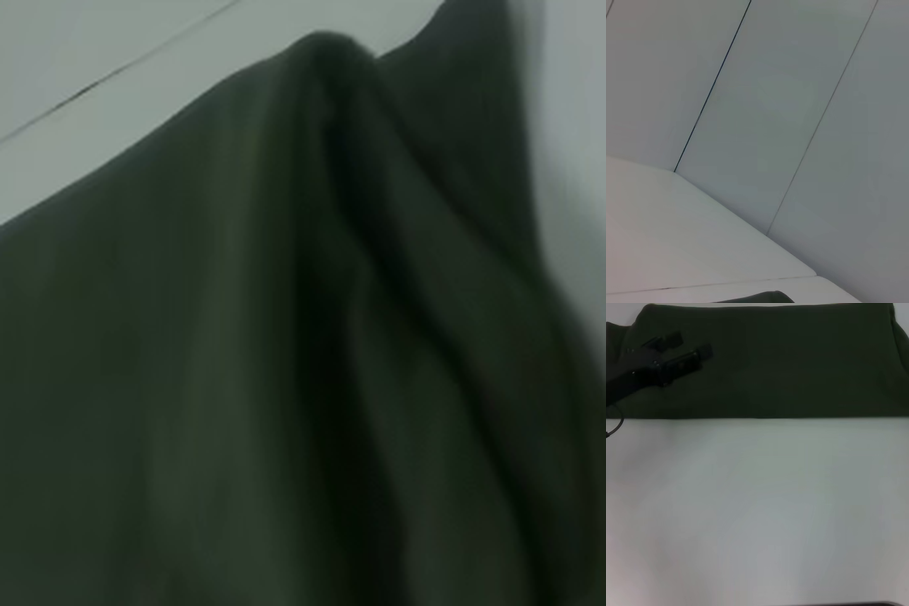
est. distance the surface at (107, 48) to the shirt at pixel (168, 517): 18.0 cm
the surface at (297, 165) range from camera: 32.5 cm
the shirt at pixel (168, 517) depth from viewpoint: 33.7 cm
depth of the surface at (107, 48): 46.9 cm
Euclidean the surface at (507, 96)–the surface at (297, 165): 5.2 cm
